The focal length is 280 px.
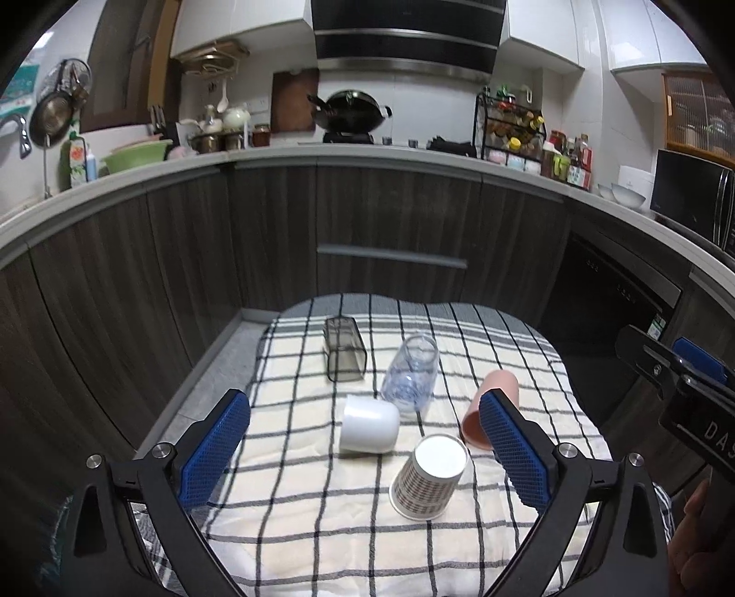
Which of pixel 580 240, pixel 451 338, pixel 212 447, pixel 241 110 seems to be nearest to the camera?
pixel 212 447

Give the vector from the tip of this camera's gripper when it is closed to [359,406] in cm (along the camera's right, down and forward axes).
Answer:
(-0.6, 7.3, 17.9)

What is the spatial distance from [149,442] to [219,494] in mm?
691

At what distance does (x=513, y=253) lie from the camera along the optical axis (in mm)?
1001

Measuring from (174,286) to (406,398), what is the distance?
0.824m

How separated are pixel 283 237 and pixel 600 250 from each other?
3.911ft

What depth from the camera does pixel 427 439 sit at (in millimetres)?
246

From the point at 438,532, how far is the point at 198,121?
1.951m

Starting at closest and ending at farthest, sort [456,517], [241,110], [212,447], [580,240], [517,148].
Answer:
[212,447] < [456,517] < [580,240] < [517,148] < [241,110]

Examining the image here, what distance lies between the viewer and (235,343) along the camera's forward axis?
3.986 feet

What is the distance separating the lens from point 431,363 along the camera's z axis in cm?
40.9

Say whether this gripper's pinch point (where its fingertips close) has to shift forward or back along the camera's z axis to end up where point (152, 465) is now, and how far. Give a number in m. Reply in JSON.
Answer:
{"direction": "back", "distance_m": 0.076}

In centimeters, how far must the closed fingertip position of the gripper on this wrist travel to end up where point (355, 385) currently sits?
30.4

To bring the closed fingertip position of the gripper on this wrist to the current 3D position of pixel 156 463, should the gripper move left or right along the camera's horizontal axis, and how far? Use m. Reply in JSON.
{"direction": "left", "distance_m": 0.059}

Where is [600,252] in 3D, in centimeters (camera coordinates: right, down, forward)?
(78.6, -19.7, 67.9)

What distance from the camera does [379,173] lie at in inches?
36.06

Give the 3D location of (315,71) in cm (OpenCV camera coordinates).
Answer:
(-26.8, -130.8, 110.7)

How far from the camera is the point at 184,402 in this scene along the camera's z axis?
879 millimetres

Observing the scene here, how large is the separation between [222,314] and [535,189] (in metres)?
1.374

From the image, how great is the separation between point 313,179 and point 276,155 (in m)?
0.169

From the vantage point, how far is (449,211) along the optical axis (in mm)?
957

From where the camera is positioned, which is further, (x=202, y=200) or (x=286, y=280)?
(x=286, y=280)

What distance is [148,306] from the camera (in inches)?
25.93

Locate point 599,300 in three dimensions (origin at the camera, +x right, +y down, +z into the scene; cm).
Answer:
(77.0, -3.6, 68.8)

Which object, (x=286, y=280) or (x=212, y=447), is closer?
(x=212, y=447)

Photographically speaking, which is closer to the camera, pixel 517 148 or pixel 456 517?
pixel 456 517

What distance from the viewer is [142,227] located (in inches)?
22.88
